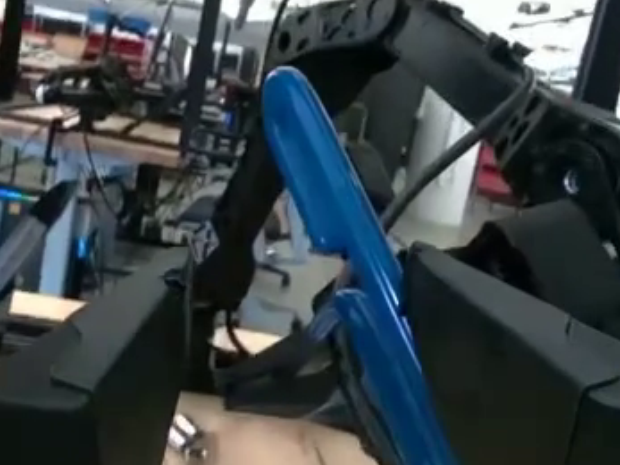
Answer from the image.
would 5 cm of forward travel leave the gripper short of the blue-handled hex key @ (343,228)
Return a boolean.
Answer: false
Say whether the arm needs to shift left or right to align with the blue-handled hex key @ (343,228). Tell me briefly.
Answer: Measured against the claw, the blue-handled hex key @ (343,228) lies right.
